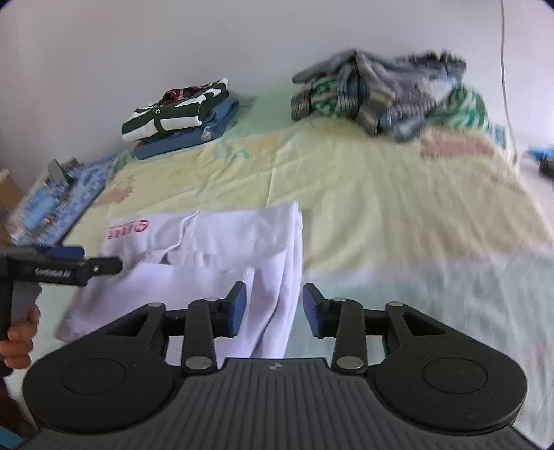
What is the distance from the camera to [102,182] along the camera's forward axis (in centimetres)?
62.6

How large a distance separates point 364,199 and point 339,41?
45.3 centimetres

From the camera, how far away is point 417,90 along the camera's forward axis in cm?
33.6

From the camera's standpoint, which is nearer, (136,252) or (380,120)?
(136,252)

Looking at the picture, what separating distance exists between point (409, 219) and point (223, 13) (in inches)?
24.32

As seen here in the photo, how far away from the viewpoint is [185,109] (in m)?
0.45

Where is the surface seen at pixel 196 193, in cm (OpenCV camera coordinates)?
(-11.9, -4.8, 36.5)

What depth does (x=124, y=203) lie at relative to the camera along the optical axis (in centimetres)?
41.6

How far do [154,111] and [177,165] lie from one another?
142mm

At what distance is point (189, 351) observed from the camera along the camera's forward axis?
6.1 cm

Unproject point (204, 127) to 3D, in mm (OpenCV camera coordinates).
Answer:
(-148, -200, 480)

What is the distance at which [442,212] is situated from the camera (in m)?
0.22

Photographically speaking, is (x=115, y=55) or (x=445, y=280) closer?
(x=445, y=280)

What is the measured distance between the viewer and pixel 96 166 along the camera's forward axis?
28.25 inches

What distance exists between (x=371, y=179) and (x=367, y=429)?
28.6 centimetres

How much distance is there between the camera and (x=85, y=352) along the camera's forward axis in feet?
0.16

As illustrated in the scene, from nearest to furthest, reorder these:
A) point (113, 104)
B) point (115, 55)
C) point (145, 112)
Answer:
point (145, 112) < point (115, 55) < point (113, 104)

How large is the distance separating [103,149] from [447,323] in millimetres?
1130

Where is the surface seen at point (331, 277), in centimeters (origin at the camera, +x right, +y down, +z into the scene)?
(4.5, 4.3, 21.0)

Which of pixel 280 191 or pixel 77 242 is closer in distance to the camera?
pixel 280 191

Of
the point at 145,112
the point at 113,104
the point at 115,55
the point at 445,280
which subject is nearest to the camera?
the point at 445,280

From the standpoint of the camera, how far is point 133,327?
7.1 centimetres

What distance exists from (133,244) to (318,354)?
0.734 feet
